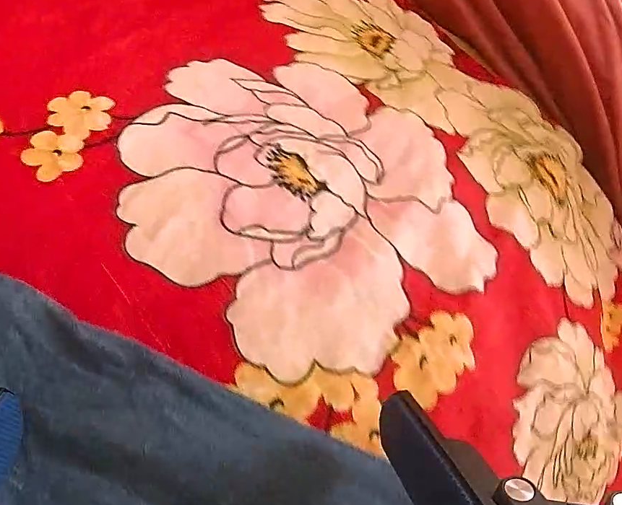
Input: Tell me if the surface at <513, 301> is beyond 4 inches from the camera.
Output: yes
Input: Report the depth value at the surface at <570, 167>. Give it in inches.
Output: around 11.2 inches
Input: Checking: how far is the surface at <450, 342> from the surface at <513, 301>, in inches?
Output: around 2.1 inches
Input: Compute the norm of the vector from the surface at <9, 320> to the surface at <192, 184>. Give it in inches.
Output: around 3.3 inches
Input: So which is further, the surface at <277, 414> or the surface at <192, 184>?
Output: the surface at <192, 184>
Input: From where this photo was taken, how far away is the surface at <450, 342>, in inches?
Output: around 6.5 inches
